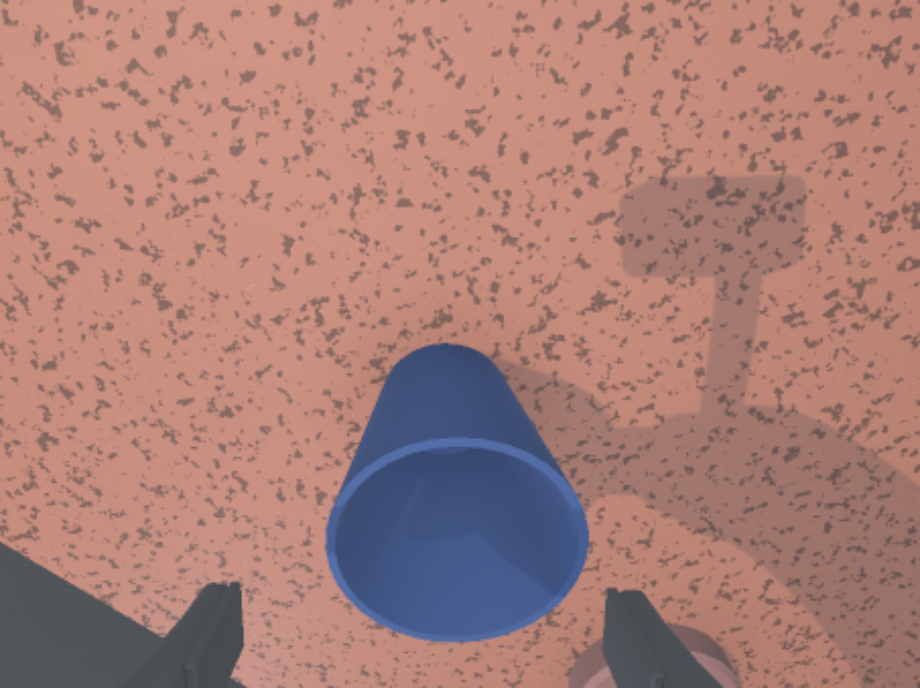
Measured against the point at (386,344) and the point at (624,76), the gripper tips sit closer to the point at (386,344).
The side-to-side move that centers the gripper on the cup is 0.013 metres right.
Moving straight along its axis, the tool tip reaches the level of the cup after 0.116 metres.
According to the wrist camera, the point at (232,208) sits relative to the claw's center line at 0.097 metres up.
The point at (232,208) sits 0.246 metres from the camera.
